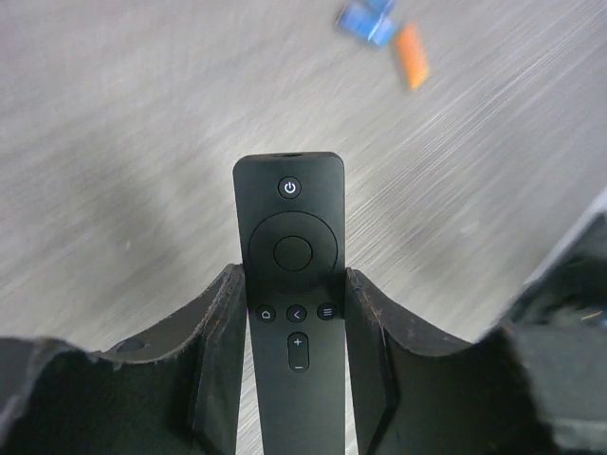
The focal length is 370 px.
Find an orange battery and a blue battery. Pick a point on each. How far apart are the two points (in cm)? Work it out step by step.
Orange battery: at (408, 43), depth ≈ 30.9 cm
Blue battery: at (361, 21), depth ≈ 28.6 cm
Difference across the image ≈ 4.3 cm
Depth difference = 30.9 - 28.6 = 2.3 cm
Total distance = √(difference across the image² + depth difference²) = √(4.3² + 2.3²) = 4.9 cm
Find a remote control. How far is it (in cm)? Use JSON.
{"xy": [291, 193], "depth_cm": 12.9}
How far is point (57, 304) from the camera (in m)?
0.201
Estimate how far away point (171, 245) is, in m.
0.228
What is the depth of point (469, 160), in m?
0.346
